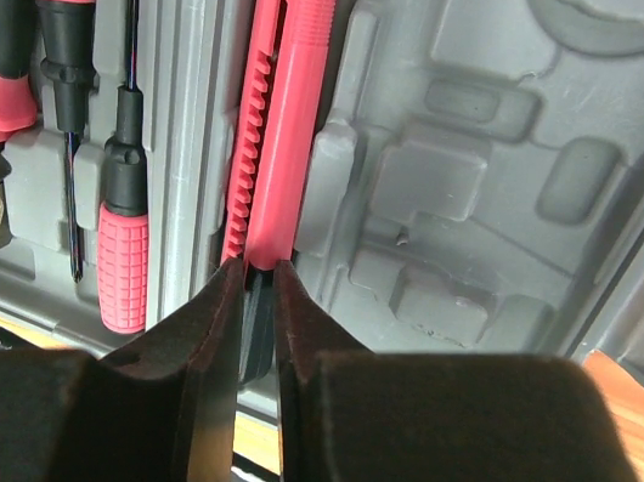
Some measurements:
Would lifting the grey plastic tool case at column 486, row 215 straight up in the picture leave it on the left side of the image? No
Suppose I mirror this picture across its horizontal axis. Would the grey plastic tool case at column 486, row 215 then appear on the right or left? Right
